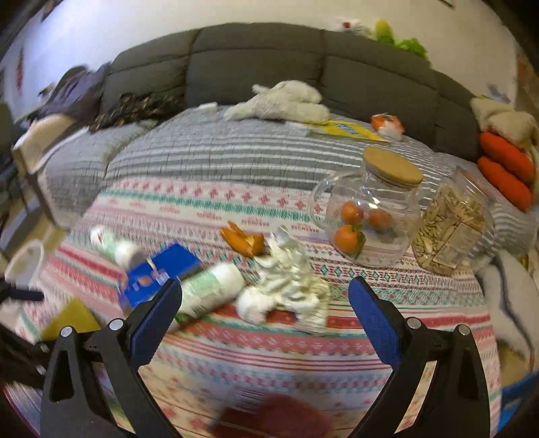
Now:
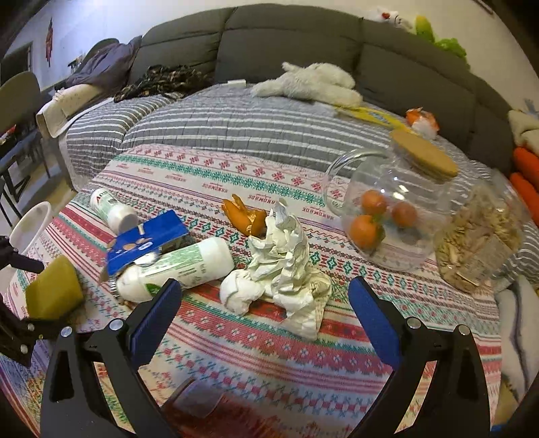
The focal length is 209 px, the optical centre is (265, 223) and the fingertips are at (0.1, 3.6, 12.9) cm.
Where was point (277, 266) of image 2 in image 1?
[285, 279]
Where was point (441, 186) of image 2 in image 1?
[409, 192]
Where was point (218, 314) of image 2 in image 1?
[239, 327]
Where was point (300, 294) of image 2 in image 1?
[308, 298]
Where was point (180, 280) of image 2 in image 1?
[202, 304]
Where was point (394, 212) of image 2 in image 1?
[370, 218]
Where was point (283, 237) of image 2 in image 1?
[286, 255]
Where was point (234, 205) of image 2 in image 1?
[232, 231]
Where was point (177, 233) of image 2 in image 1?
[189, 263]
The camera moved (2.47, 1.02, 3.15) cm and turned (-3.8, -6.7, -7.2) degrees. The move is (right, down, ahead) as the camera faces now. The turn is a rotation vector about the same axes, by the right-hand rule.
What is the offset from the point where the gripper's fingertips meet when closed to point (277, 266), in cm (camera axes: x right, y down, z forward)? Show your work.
In image 1: (285, 279)
Lens distortion: small
Without the rotation = (285, 279) rotated by (3.8, 6.7, 7.2) degrees = (303, 269)
Disparity in x = 303 - 277 = 26 px
Pixels from centre = 303 - 265 = 38 px
Depth = (focal length * move right - pixels from centre * move ahead) / disparity = (209 * 2.47 - 38 * 3.15) / 26 = (516.23 - 119.7) / 26 = 396.53 / 26 = 15.3 cm
Right of the camera = (x - centre x) * depth / focal length = (277 - 265) * 15.3 / 209 = 0.9 cm
Down from the camera = (y - centre y) * depth / focal length = (266 - 223) * 15.3 / 209 = 3.1 cm
Offset = (right, down, depth) - fingertips = (0.9, 3.1, 15.3) - (0.1, 3.6, 12.9) = (0.8, -0.5, 2.4) cm
Between the fingers? no
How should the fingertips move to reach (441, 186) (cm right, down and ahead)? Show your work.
In image 1: (409, 192)
Lens distortion: too large to triangulate
Estimated depth ≈ 14.0 cm
Right of the camera ≈ 16.4 cm
Down from the camera ≈ -3.4 cm
Offset = (right, down, depth) - fingertips = (16.4, -3.4, 14.0) - (0.1, 3.6, 12.9) = (16.3, -7.0, 1.1) cm
Between the fingers? no
